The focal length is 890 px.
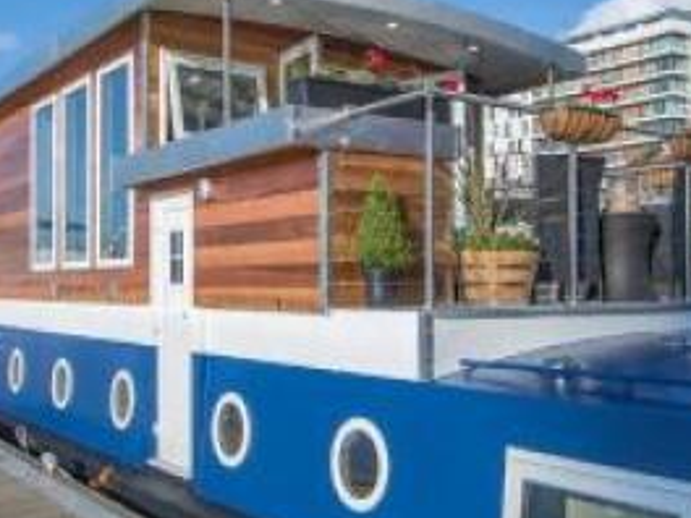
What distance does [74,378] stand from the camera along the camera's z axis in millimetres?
9300

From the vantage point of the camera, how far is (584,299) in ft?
22.0

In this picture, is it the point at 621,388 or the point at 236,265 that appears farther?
the point at 236,265

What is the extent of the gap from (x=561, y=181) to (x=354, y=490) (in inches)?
114

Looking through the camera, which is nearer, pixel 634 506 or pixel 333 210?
pixel 634 506

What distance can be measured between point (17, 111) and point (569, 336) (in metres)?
8.52

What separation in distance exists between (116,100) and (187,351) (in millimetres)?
2931

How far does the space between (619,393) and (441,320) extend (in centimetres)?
115

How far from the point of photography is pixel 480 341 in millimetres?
5179

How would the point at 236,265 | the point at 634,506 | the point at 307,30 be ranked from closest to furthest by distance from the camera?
1. the point at 634,506
2. the point at 236,265
3. the point at 307,30

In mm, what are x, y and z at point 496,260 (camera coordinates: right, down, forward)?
(957, 9, 5648)

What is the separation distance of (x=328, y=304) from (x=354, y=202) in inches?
30.7

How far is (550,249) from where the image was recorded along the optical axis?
682 centimetres

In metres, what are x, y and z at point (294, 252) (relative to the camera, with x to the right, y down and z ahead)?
(-0.36, -0.05, 6.20)

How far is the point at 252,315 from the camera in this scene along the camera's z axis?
21.2 ft

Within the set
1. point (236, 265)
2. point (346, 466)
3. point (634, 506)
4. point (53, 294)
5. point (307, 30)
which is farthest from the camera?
point (53, 294)

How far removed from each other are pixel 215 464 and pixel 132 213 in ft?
8.92

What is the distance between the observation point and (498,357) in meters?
5.27

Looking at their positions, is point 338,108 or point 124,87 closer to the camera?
point 338,108

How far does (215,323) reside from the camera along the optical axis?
22.6 feet

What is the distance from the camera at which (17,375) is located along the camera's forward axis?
1095 cm

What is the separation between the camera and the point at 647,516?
3.94 meters

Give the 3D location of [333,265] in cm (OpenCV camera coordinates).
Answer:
(-8, 4, 587)
